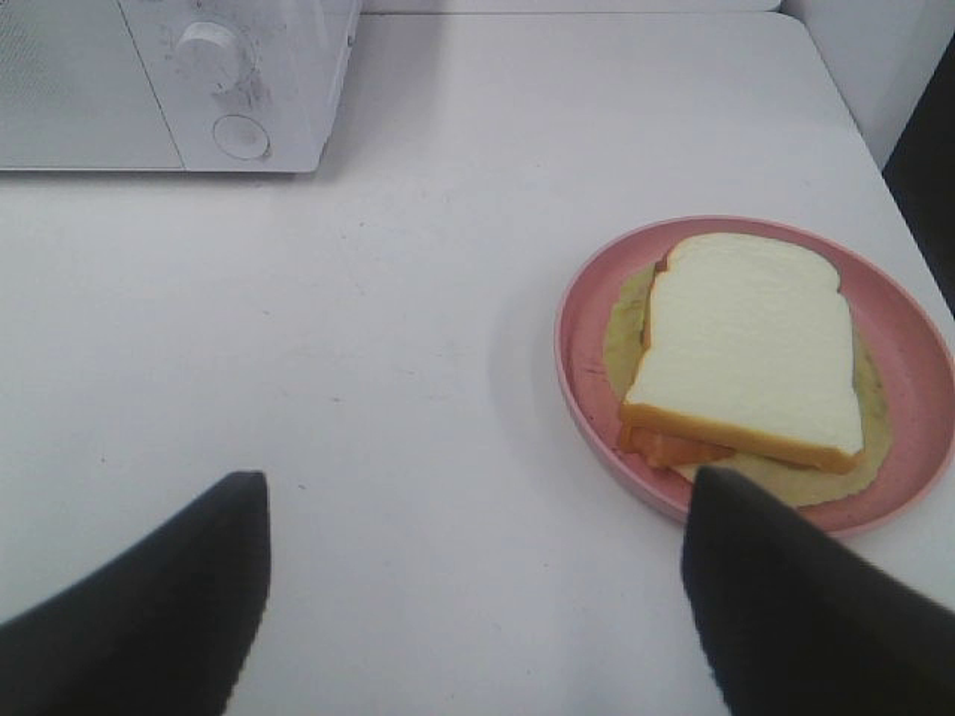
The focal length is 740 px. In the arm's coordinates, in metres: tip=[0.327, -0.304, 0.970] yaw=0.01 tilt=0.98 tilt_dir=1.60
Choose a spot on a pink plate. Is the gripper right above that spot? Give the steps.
Pink plate: pixel (910, 351)
Going straight down, the gripper lands: below the image
Error right in the image ≈ 0.241 m
Error up in the image ≈ 0.185 m
Image right, in the arm's axes = (cos(yaw), sin(yaw)) = (cos(0.01), sin(0.01)) = (1.000, 0.010)
Image up, in the arm's axes = (-sin(yaw), cos(yaw)) = (-0.010, 1.000)
Move = error right · image right + error up · image up = 0.241 · (1.000, 0.010) + 0.185 · (-0.010, 1.000) = (0.239, 0.187) m
New position = tip + move = (0.327, -0.304) + (0.239, 0.187) = (0.566, -0.117) m
Distance to move = √(0.239² + 0.187²) = 0.303 m
Lined up (within 0.02 m)? 0.303 ≥ 0.02, so no
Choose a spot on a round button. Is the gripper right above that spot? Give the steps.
Round button: pixel (240, 134)
Going straight down, the gripper lands: below the image
Error right in the image ≈ -0.154 m
Error up in the image ≈ 0.350 m
Image right, in the arm's axes = (cos(yaw), sin(yaw)) = (cos(0.01), sin(0.01)) = (1.000, 0.010)
Image up, in the arm's axes = (-sin(yaw), cos(yaw)) = (-0.010, 1.000)
Move = error right · image right + error up · image up = -0.154 · (1.000, 0.010) + 0.350 · (-0.010, 1.000) = (-0.158, 0.348) m
New position = tip + move = (0.327, -0.304) + (-0.158, 0.348) = (0.169, 0.044) m
Distance to move = √((-0.158)² + 0.348²) = 0.382 m
Lined up (within 0.02 m)? 0.382 ≥ 0.02, so no
